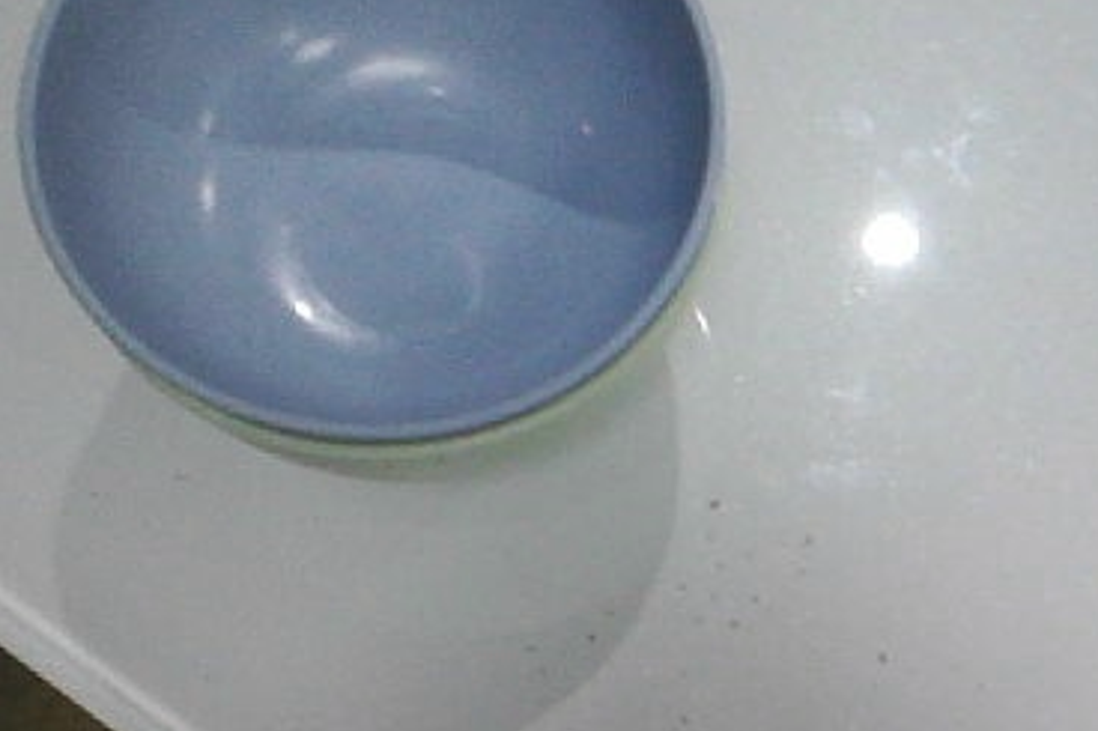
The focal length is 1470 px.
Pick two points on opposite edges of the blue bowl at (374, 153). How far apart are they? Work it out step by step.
True size ≈ 13.2 cm
Opposite edges: (25, 170), (708, 170)
Apparent size = 708 - 25 = 683 px
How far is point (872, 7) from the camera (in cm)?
39.3
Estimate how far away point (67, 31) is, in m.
0.29
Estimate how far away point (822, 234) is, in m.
0.37
